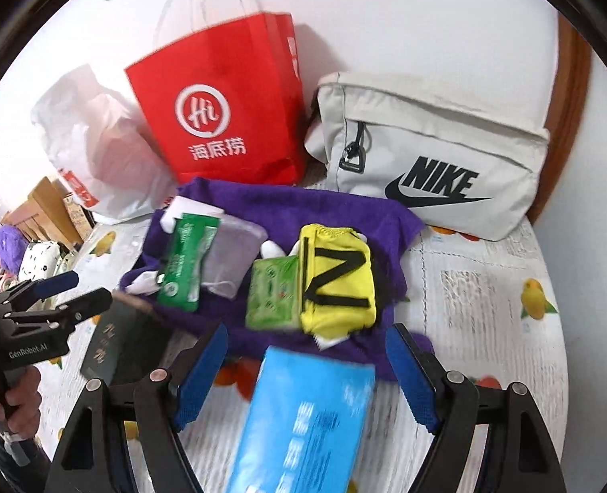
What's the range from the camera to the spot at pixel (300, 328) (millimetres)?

About 217 millimetres.

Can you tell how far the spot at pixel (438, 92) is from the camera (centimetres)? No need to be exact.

About 23 centimetres.

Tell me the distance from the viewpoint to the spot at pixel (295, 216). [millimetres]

About 338 millimetres.

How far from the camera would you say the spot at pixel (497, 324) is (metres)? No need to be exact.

About 0.21 metres.

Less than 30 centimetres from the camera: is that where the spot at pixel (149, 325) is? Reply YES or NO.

YES.

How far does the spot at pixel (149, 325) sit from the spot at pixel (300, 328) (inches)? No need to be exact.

About 6 inches.

